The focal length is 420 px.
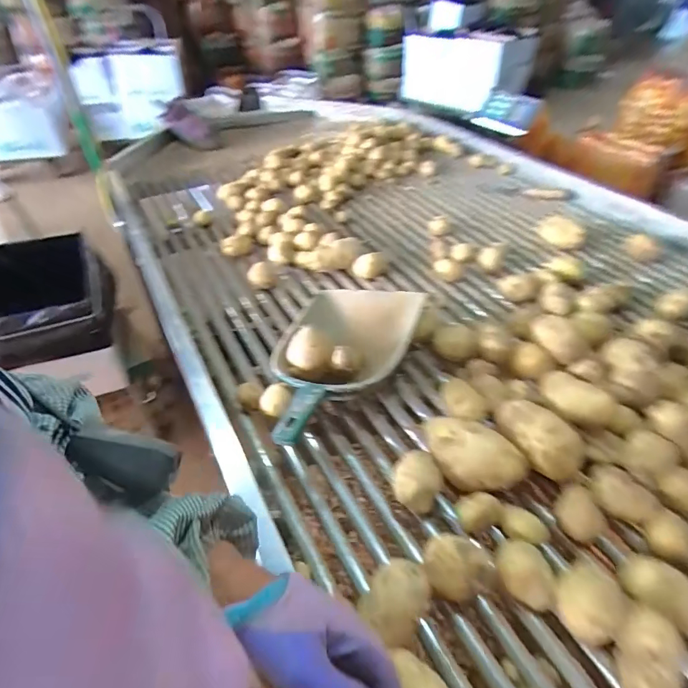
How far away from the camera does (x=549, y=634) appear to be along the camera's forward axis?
1.302 ft

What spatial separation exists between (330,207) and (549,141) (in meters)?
1.355

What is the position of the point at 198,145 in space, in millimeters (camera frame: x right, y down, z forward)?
(-489, -667, 1420)

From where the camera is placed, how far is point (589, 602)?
0.376m

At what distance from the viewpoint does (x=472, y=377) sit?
0.607m

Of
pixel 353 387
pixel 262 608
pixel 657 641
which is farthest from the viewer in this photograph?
pixel 353 387

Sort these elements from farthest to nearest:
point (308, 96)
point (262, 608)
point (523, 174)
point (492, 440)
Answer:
point (308, 96) → point (523, 174) → point (492, 440) → point (262, 608)

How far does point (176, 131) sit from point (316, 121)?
485 mm

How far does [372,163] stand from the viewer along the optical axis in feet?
3.706

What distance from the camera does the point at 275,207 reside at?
97.9cm

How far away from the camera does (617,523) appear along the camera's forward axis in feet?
1.497

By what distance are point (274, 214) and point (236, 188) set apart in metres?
0.216

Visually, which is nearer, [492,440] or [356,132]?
[492,440]

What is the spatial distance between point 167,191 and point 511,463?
1.166m

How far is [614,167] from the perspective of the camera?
152.5 centimetres

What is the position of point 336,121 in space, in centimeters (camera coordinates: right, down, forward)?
(-2.7, -83.4, 158.2)

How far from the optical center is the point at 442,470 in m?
0.475

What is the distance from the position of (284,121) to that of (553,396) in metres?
1.389

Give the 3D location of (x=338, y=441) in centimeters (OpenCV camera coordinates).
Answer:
(-0.8, 12.7, 55.0)

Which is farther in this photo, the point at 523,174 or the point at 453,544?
the point at 523,174

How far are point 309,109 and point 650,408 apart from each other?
1.537 meters

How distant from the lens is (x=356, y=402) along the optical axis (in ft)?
1.921
